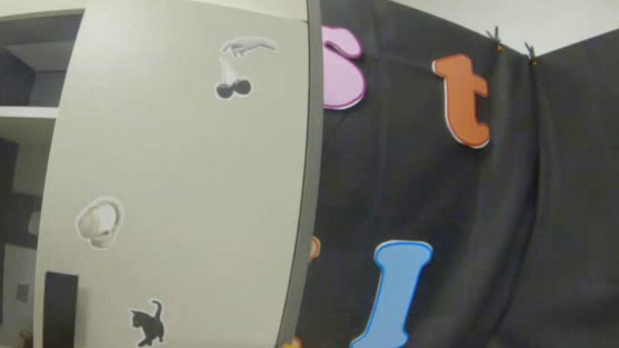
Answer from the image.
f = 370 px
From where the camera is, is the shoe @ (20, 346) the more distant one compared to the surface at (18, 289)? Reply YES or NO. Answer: NO
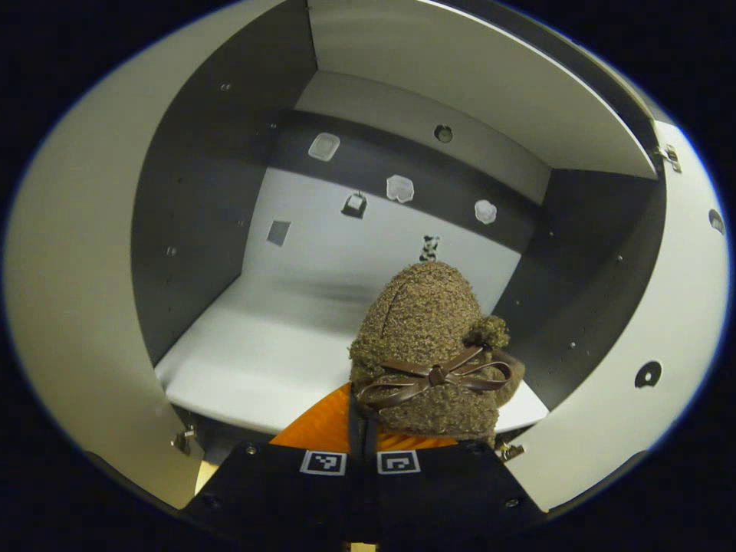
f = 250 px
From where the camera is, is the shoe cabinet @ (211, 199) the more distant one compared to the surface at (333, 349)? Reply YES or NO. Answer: NO
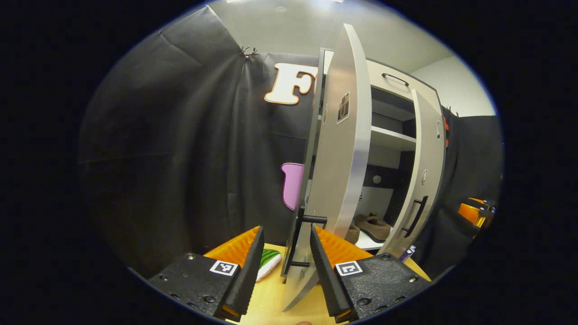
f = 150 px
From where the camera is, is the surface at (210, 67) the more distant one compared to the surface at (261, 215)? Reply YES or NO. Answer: NO
